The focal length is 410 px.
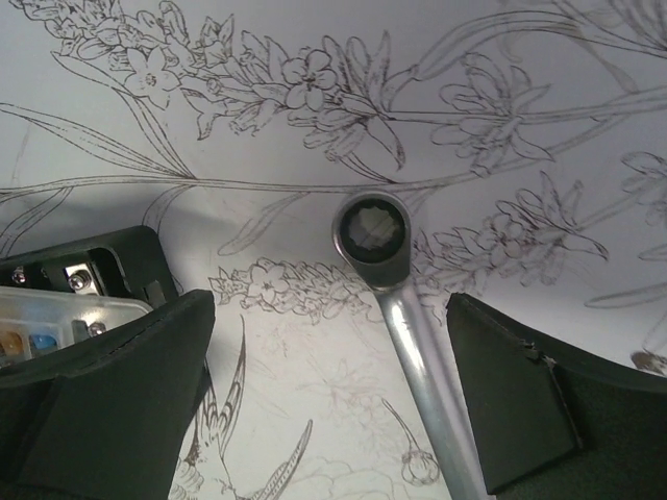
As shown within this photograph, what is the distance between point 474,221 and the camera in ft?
0.56

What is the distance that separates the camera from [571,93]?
15.5 cm

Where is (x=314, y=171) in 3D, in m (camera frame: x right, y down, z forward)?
(-0.009, -0.033, 0.166)

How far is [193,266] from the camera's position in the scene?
0.18 m

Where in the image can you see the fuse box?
(89,273)

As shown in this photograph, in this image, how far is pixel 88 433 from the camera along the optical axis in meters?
0.07

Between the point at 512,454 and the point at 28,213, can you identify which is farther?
the point at 28,213

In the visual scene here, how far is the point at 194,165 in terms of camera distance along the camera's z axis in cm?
16.6

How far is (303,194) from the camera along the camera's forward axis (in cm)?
16.8

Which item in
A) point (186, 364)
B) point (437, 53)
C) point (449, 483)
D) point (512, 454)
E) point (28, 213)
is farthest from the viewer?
point (449, 483)

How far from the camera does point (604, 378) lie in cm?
7.3

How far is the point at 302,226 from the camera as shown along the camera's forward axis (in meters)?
0.17

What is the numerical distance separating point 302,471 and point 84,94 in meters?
0.20

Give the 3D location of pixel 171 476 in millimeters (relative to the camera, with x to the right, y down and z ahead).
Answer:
(-46, 63, 113)

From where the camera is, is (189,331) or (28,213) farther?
(28,213)

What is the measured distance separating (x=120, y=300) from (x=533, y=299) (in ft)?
0.55

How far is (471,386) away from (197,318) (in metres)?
0.09

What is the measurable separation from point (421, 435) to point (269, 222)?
0.13 metres
